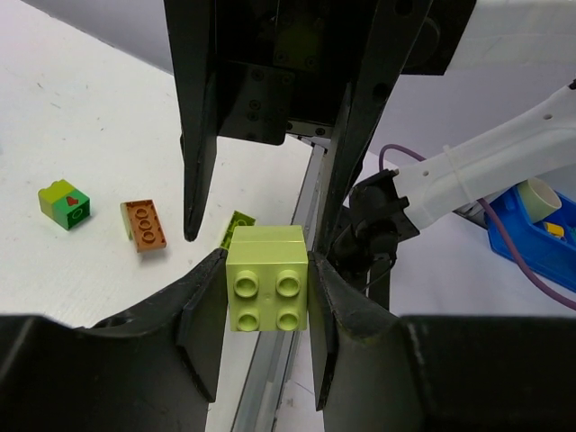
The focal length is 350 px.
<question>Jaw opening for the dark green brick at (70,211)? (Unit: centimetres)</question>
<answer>4.3 cm.</answer>
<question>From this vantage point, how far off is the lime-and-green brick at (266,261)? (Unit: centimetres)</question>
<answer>13.4 cm.</answer>
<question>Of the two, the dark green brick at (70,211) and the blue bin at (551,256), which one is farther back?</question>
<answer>The blue bin.</answer>
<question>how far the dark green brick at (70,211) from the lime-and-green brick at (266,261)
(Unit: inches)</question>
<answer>12.8 in.</answer>
